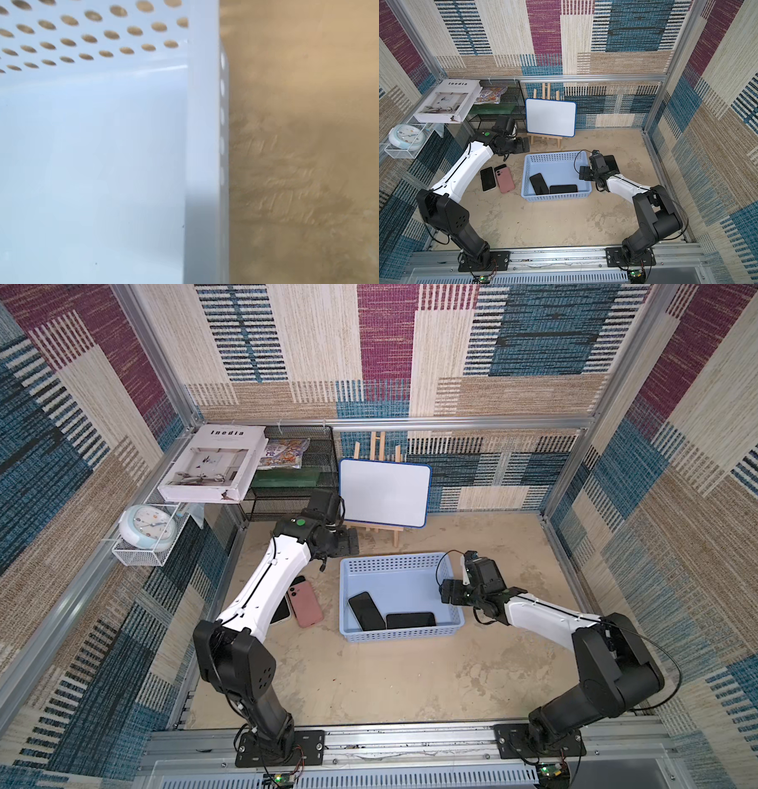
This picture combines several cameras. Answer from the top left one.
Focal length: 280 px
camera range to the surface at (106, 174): 7.7 inches
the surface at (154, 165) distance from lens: 7.3 inches
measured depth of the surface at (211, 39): 4.0 inches
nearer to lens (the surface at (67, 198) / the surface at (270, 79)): The surface at (270, 79)
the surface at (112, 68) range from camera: 8.2 inches
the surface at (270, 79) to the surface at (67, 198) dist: 6.0 inches
